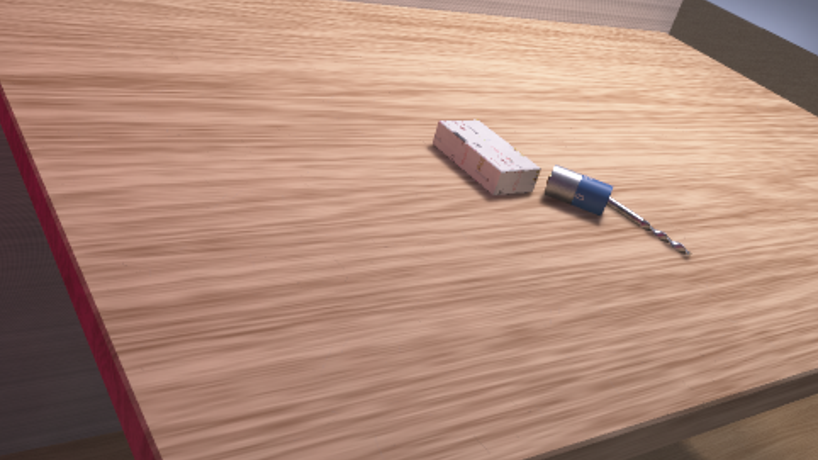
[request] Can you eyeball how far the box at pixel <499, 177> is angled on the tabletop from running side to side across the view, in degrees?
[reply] 57°
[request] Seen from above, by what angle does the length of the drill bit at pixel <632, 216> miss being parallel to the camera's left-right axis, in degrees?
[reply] 50°
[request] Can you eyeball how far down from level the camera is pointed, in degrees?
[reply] 29°
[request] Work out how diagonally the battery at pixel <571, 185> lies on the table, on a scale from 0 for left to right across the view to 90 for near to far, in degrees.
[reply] 20°
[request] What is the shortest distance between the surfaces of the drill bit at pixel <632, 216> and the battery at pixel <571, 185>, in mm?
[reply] 10 mm
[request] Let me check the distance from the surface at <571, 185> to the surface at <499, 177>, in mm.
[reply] 61 mm
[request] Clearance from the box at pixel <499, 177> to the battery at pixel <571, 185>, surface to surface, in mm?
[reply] 8 mm
